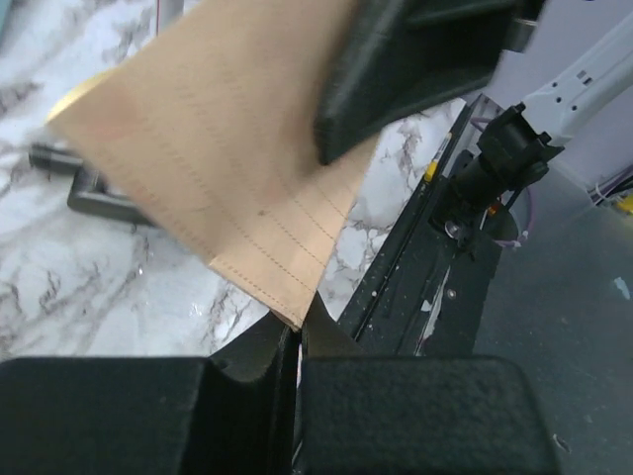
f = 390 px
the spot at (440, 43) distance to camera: 0.109 metres.
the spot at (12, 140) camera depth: 0.342 metres.
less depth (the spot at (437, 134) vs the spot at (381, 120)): The spot at (381, 120).
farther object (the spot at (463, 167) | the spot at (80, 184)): The spot at (463, 167).
